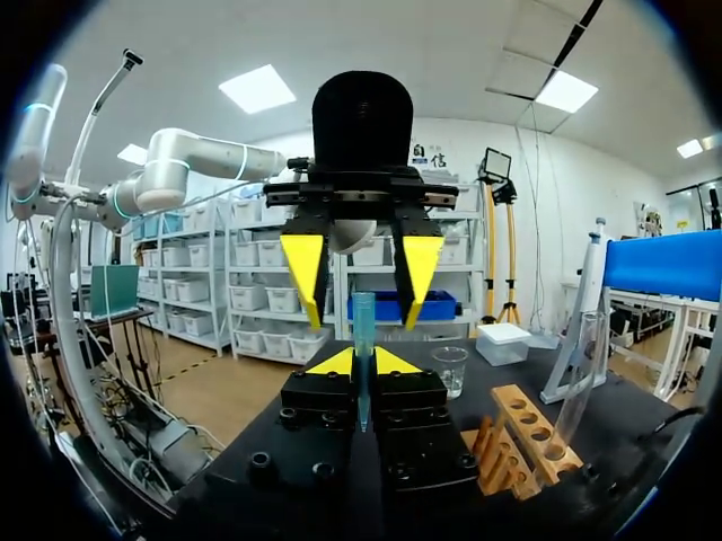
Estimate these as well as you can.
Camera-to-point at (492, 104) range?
1.84 m
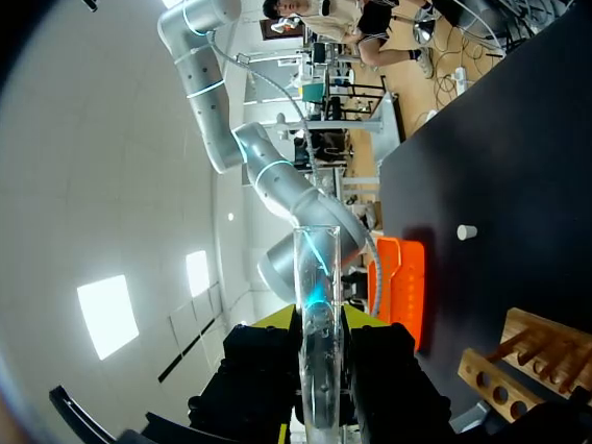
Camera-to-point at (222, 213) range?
4.02 m
